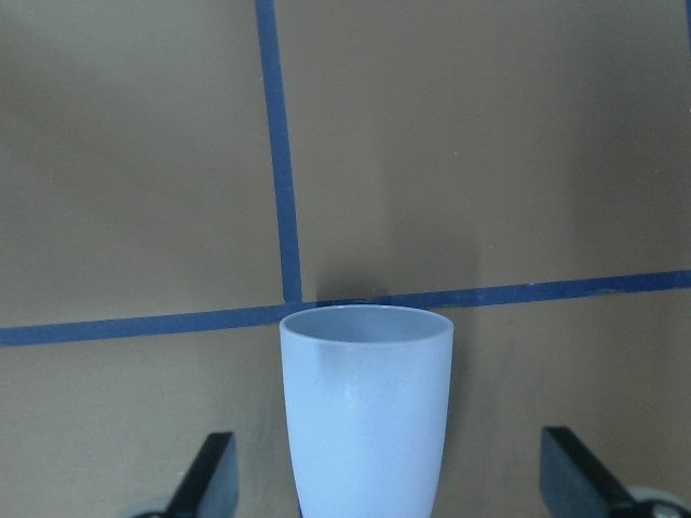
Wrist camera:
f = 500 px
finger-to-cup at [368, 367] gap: 4 centimetres
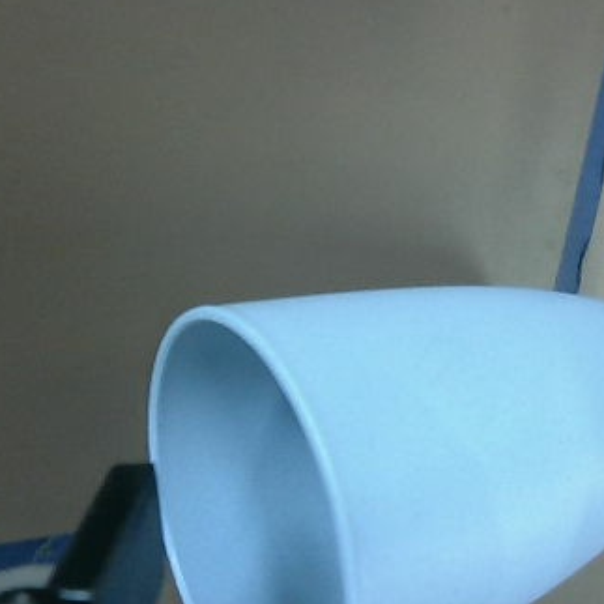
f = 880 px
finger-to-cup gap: 2 centimetres
